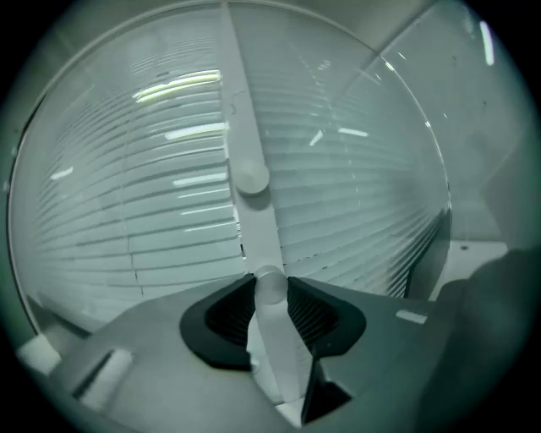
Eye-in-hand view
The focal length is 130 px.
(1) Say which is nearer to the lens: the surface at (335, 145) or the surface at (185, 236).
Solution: The surface at (185, 236)
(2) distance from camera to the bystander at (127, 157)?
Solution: Not in the image
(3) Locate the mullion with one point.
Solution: (248, 117)
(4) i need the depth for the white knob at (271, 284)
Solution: About 10.5 centimetres
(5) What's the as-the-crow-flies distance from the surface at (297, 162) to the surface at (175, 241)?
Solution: About 17.3 centimetres
